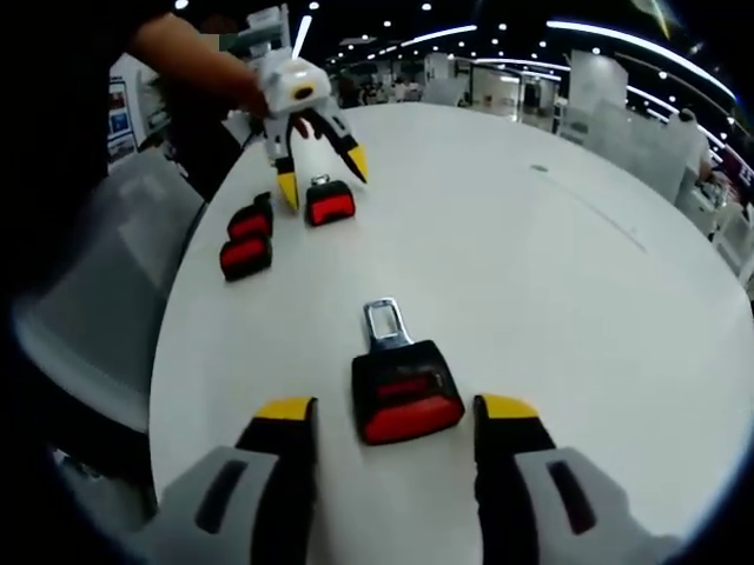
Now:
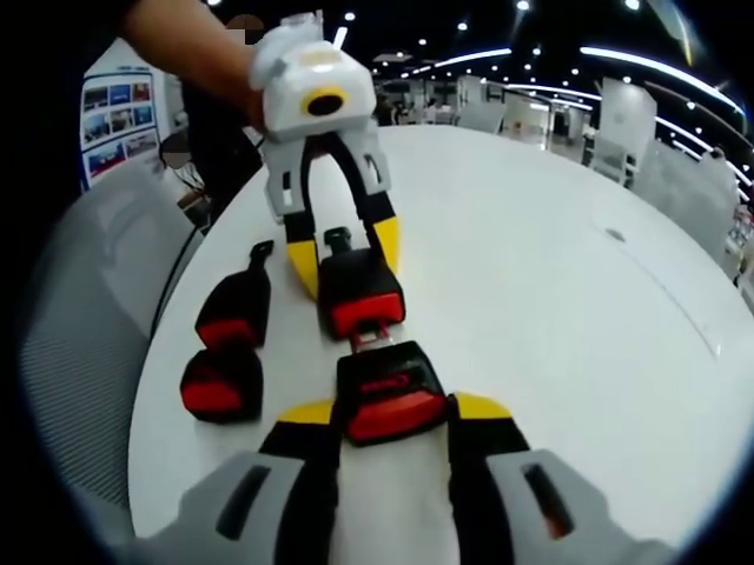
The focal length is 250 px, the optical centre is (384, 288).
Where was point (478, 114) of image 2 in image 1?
[441, 89]
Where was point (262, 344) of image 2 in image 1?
[270, 235]
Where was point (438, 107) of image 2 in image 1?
[407, 85]
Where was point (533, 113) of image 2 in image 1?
[503, 86]
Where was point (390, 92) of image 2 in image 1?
[357, 74]
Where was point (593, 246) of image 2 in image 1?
[513, 173]
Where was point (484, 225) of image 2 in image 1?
[421, 166]
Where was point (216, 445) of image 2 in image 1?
[238, 291]
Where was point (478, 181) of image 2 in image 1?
[425, 141]
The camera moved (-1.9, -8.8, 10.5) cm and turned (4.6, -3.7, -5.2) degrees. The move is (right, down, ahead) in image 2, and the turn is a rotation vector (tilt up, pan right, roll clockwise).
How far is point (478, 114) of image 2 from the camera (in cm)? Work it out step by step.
Match in image 1: (441, 89)
Lens distortion: too large to triangulate
Depth ≈ 121.9 cm
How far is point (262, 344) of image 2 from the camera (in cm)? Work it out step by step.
Match in image 1: (270, 235)
Lens distortion: too large to triangulate
Depth ≈ 15.7 cm
